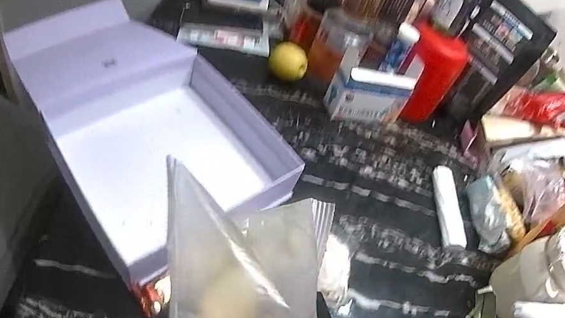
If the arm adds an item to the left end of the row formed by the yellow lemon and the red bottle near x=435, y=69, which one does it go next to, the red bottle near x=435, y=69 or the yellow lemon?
the yellow lemon
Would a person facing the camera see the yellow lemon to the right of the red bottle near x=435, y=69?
yes
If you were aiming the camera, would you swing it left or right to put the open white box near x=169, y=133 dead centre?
left
